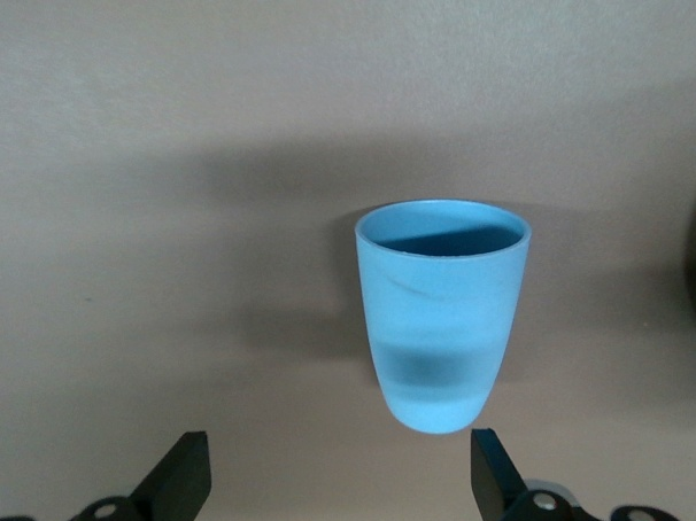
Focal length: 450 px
alignment offset from the gripper axis to the cup seen at (442, 317) = Right 4.2 cm and up 4.0 cm
the cup seen at (442, 317) along-axis distance ahead of gripper = 2.8 cm
